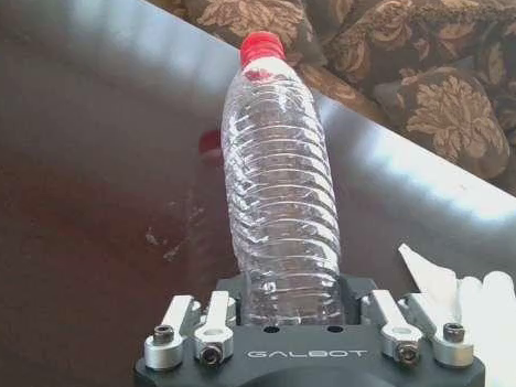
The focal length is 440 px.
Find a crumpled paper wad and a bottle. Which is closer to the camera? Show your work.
Crumpled paper wad: pixel (501, 350), depth ≈ 26.1 cm
Bottle: pixel (280, 195), depth ≈ 23.6 cm
Comparison: 23.6 < 26.1
Answer: bottle
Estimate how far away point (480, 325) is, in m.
0.277
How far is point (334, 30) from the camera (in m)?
1.346
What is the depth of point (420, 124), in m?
1.221
